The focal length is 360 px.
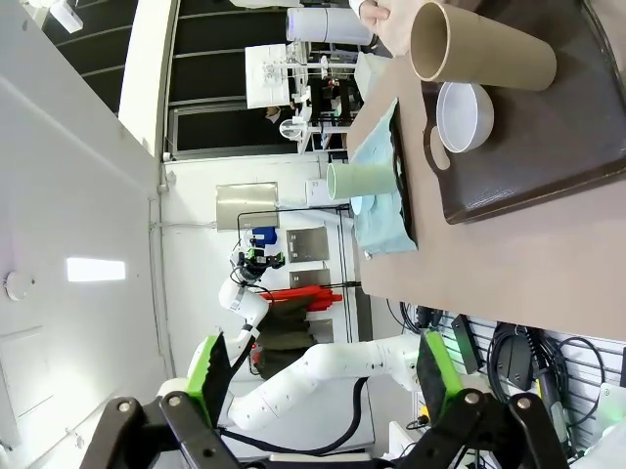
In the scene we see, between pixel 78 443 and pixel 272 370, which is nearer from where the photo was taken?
pixel 78 443

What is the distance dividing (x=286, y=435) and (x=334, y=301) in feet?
5.982

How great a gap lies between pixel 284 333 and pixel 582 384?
3.892m

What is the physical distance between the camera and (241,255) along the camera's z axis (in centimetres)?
114.0

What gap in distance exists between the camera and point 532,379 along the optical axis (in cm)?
56.7

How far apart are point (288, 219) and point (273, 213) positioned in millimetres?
193

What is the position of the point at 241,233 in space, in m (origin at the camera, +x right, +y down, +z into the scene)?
(-0.910, -0.117, 4.140)

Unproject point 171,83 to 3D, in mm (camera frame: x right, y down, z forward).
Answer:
(-1861, -2029, 3945)

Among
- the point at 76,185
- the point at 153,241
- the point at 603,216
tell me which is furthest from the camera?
the point at 153,241

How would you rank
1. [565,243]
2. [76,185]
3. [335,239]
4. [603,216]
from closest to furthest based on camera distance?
[603,216] → [565,243] → [76,185] → [335,239]

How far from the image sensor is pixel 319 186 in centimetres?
434.2

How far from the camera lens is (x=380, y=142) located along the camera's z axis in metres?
0.890

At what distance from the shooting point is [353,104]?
10.452 feet

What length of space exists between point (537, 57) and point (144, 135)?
159.33 inches

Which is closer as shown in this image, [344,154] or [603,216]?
[603,216]

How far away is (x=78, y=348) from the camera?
6.420ft

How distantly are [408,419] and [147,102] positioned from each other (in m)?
4.379

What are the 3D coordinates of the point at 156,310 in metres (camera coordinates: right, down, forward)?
(-1.798, 0.753, 3.647)

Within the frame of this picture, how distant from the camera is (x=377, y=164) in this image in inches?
33.54

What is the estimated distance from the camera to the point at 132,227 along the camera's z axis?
3.121 meters

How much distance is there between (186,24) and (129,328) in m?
3.864

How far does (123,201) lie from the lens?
293.3 cm

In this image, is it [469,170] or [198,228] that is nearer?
[469,170]
